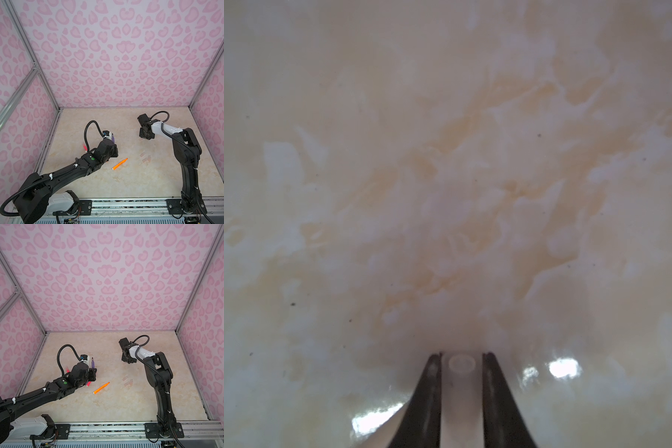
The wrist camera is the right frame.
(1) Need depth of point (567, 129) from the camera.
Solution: 9.1 centimetres
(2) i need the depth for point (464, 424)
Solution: 9.9 centimetres
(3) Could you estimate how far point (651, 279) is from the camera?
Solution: 9.4 centimetres
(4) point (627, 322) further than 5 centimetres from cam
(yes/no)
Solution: yes
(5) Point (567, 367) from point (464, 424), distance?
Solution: 4.6 centimetres
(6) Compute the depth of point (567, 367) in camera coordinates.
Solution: 9.7 centimetres
